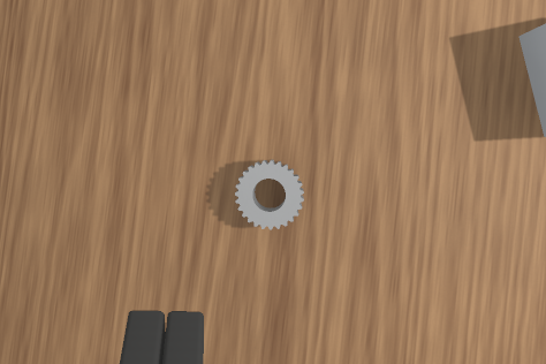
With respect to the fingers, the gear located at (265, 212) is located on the right.
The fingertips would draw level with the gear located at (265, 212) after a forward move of 8 centimetres.
